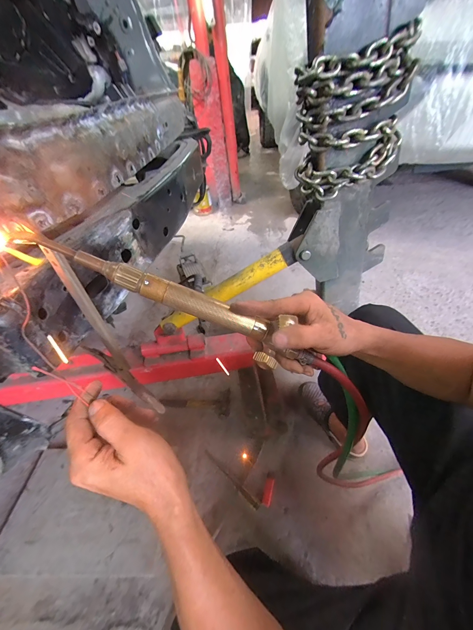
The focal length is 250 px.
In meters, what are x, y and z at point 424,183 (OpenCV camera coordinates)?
(1.566, -1.096, 2.116)

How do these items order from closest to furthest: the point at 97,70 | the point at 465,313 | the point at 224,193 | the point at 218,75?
1. the point at 97,70
2. the point at 465,313
3. the point at 218,75
4. the point at 224,193

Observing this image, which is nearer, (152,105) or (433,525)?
(433,525)

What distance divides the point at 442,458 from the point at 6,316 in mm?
631

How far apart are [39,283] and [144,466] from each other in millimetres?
236

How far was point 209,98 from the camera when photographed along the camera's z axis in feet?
5.806

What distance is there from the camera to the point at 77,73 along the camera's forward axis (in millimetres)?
972

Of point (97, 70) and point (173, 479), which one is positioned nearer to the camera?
point (173, 479)

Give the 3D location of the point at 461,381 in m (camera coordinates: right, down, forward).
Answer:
(0.300, 0.089, 0.339)

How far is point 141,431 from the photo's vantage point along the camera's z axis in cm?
23.7

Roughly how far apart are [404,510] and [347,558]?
188mm

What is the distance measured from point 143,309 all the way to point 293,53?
6.476ft

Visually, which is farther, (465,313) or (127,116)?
(465,313)

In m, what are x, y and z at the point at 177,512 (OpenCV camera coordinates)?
(-0.053, 0.179, 0.230)

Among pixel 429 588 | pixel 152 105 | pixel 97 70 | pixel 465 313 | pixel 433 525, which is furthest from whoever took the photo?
pixel 465 313

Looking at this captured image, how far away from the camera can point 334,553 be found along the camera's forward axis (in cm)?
61.0

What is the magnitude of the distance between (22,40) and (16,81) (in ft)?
0.475

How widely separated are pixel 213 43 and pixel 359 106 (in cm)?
180.7

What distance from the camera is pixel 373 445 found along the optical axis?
785 millimetres

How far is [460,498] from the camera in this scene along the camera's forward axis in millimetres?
380

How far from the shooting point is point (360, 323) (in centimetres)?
31.2

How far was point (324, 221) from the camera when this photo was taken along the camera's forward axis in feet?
1.920

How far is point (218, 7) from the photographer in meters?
1.510
